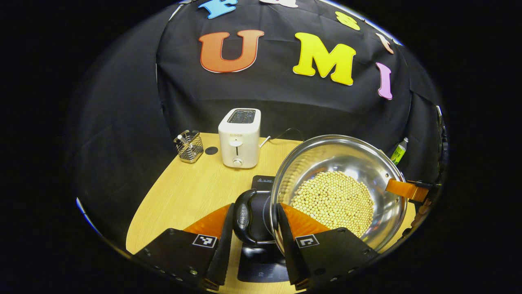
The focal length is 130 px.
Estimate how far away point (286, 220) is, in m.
0.096
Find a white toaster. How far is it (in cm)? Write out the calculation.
Position in the image: (239, 136)
Opposite edges: (219, 137), (259, 138)
Size in the image = √((259 - 219)² + (138 - 137)²) = 40 px
Real size ≈ 11.3 cm
Distance = focal length × real size / size in the image = 130 × 11.3 / 40 = 36.7 cm
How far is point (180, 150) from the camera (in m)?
0.390
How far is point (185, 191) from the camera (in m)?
0.322
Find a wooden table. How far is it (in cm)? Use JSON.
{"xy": [183, 196], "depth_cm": 30.8}
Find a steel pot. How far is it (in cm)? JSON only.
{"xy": [338, 163], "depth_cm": 22.1}
